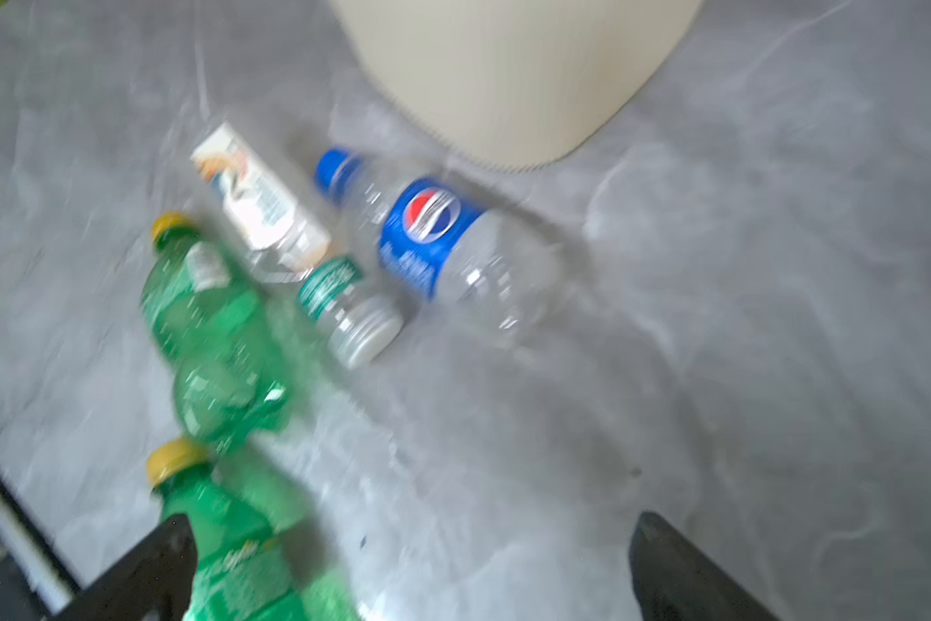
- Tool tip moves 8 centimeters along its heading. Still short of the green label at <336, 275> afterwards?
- Yes.
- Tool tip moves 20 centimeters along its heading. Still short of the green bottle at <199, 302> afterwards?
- No.
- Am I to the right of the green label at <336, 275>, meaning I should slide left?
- Yes.
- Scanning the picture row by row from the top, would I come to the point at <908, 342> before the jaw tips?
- Yes.
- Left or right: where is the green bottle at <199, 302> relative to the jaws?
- Left, no doubt.
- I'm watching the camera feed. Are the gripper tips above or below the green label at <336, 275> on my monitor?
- In the image, the gripper tips are below the green label at <336, 275>.
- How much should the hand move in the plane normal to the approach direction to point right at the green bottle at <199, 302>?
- Shift 11.0 centimeters left and 2.9 centimeters down.
